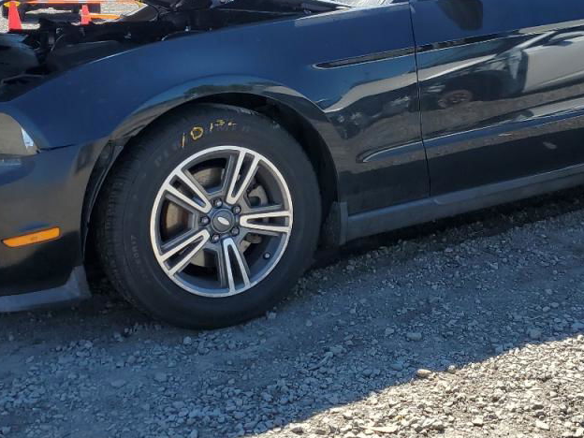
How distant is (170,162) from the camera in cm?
281

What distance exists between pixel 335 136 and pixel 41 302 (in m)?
1.17

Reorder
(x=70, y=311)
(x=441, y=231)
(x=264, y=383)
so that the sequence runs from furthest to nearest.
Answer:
(x=441, y=231), (x=70, y=311), (x=264, y=383)

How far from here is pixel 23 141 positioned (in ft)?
8.76

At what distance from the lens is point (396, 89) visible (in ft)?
10.3

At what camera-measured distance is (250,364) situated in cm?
276

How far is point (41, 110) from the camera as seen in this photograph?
8.78ft

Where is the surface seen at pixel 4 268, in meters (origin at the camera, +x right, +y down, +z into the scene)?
(-0.93, 0.15, 2.74)

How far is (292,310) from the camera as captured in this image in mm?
3137

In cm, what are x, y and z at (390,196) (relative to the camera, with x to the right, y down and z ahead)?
(39, -9, 324)

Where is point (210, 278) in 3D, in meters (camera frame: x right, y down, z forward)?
(-0.30, 0.21, 3.05)

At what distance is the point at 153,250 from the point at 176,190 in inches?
8.6

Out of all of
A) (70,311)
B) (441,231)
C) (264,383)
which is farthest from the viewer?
(441,231)

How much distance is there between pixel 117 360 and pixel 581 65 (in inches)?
89.4

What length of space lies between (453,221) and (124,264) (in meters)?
1.79

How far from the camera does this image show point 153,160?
279 cm

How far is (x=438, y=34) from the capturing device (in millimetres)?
3193

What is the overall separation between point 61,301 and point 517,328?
1.56 m

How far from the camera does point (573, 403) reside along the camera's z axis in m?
2.44

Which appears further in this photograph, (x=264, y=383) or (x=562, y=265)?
(x=562, y=265)

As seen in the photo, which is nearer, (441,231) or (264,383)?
(264,383)

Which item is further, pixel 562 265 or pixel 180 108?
pixel 562 265

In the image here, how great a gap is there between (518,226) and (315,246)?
3.96 feet
